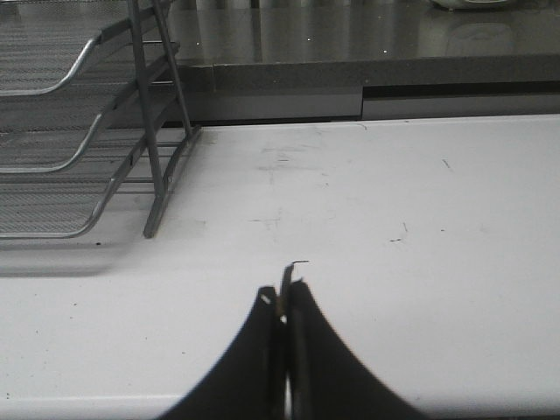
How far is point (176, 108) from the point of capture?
0.585 meters

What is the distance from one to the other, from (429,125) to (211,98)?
0.334 meters

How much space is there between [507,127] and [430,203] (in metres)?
0.260

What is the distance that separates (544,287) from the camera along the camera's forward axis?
353mm

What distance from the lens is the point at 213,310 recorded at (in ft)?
1.132

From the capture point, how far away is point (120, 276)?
1.264 ft

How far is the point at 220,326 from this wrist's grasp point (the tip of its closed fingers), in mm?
229

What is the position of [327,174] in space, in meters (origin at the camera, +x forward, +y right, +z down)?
(0.535, 0.062, -0.032)

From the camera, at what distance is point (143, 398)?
28.1cm

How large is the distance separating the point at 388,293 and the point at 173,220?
0.764 feet

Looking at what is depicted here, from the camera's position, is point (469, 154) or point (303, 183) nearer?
point (303, 183)

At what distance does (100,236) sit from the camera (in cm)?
43.8

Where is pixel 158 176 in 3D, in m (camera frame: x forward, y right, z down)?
(0.464, -0.127, -0.025)

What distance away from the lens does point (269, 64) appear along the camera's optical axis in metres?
0.635

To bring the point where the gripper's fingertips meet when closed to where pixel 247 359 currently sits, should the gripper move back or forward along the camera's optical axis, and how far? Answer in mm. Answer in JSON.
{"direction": "back", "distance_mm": 38}

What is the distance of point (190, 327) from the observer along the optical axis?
1.084ft

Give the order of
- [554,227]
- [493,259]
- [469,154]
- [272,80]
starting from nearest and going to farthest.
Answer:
[493,259]
[554,227]
[469,154]
[272,80]

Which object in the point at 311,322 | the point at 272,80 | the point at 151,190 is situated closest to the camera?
the point at 311,322

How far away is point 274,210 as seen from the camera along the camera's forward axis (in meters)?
0.469

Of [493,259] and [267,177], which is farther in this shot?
[267,177]

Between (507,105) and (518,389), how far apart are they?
1.685 ft

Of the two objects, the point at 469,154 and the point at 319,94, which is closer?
the point at 469,154

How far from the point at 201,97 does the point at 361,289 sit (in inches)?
16.77

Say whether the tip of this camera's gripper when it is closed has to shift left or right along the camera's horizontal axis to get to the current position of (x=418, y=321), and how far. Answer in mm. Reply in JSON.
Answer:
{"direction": "right", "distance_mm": 104}

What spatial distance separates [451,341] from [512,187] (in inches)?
10.10

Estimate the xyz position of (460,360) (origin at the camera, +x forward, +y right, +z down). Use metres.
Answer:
(0.297, 0.125, 0.109)

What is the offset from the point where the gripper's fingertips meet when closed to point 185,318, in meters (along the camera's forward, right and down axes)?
(0.223, -0.076, 0.061)
